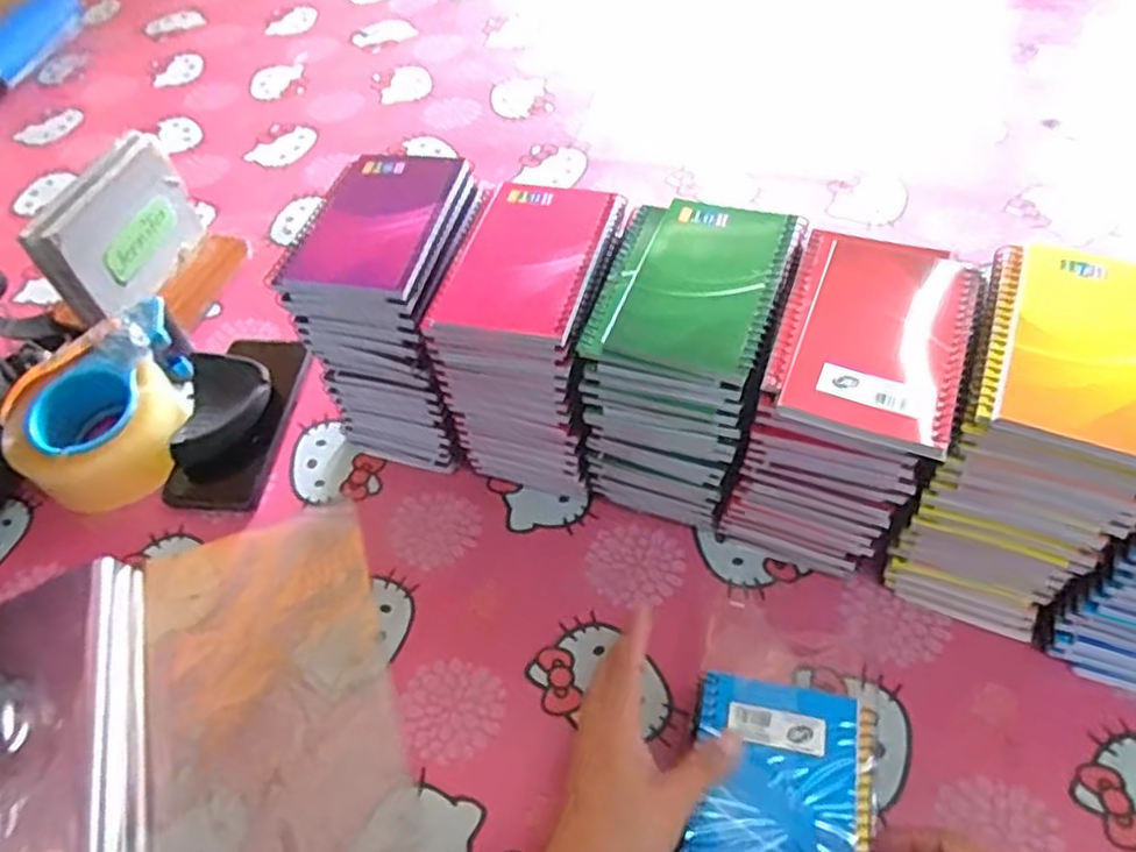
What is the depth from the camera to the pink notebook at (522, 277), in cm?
47.0
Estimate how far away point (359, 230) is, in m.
0.50
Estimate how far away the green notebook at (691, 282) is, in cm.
44.8
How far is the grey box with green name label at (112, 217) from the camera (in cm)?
69.5
